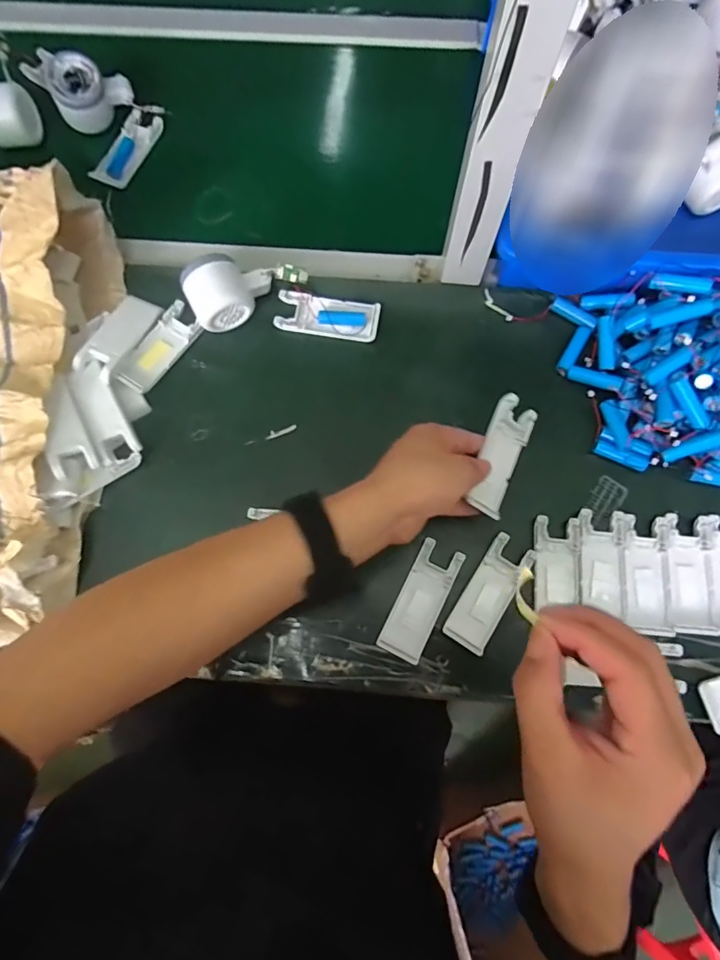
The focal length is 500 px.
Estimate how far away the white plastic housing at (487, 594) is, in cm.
44.9
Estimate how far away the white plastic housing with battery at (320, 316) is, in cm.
51.3
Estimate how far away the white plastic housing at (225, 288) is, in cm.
49.9
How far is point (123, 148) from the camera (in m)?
0.58
